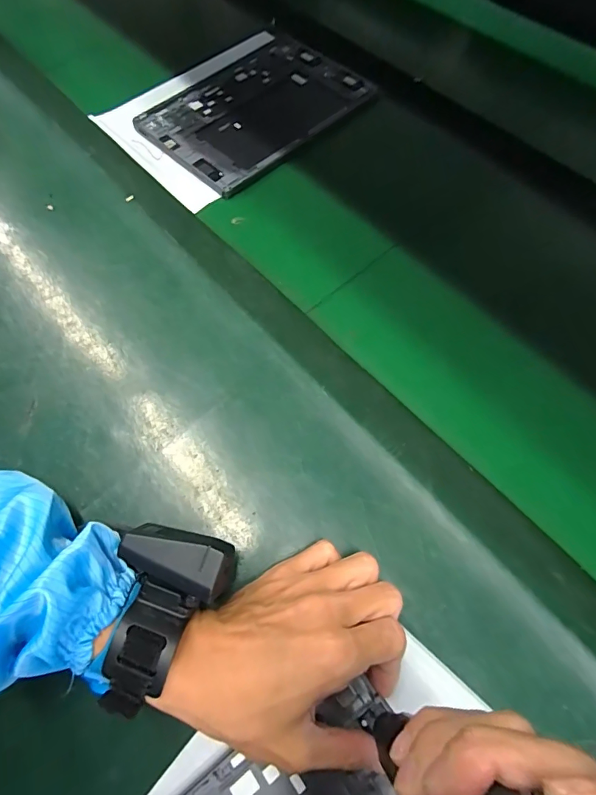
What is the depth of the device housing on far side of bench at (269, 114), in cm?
48.6
